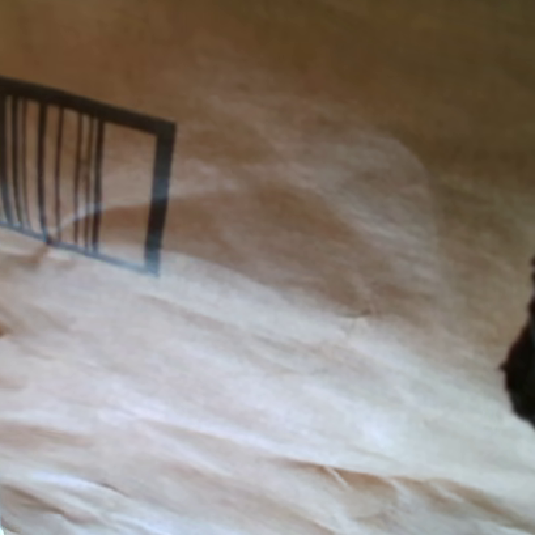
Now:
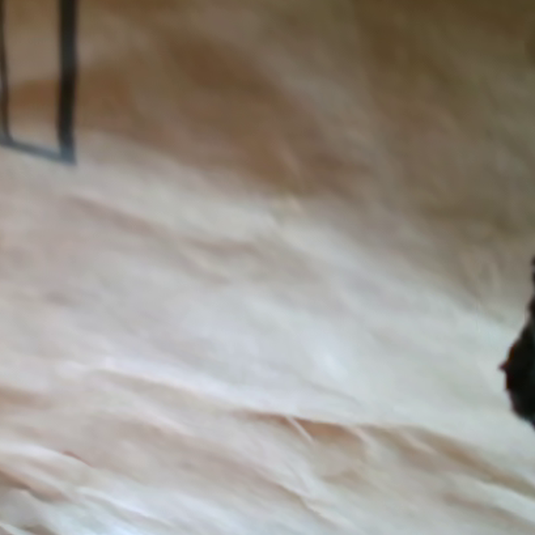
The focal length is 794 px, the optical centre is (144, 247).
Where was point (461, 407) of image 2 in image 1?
[493, 471]
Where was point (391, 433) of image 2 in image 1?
[423, 484]
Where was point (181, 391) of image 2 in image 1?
[224, 441]
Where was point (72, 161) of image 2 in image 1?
[155, 274]
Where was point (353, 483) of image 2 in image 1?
[385, 523]
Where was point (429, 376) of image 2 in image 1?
[469, 450]
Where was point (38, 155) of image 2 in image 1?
[123, 266]
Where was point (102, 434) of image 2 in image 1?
[141, 472]
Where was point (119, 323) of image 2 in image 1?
[175, 391]
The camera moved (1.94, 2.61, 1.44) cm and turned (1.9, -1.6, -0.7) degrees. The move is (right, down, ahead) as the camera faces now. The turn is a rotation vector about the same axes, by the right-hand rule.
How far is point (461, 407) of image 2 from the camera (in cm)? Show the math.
Match in image 1: (493, 471)
Lens distortion: small
With the camera's turn undone = (493, 471) rotated by (-1.9, 1.6, 0.7) degrees = (521, 507)
Parallax in y = 507 − 407 = 100 px
Pixels from centre = 507 − 247 = 260 px
Depth = (focal length × move down − pixels from centre × move ahead) / parallax = (794 × 2.61 − 260 × 1.44) / 100 = (2072.34 − 374.4) / 100 = 1697.94 / 100 = 17.0 cm
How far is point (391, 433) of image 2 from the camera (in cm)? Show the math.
Match in image 1: (423, 484)
Lens distortion: small
With the camera's turn undone = (423, 484) rotated by (-1.9, 1.6, 0.7) degrees = (448, 519)
Parallax in y = 519 − 433 = 86 px
Pixels from centre = 519 − 247 = 272 px
Depth = (focal length × move down − pixels from centre × move ahead) / parallax = (794 × 2.61 − 272 × 1.44) / 86 = (2072.34 − 391.68) / 86 = 1680.66 / 86 = 19.5 cm
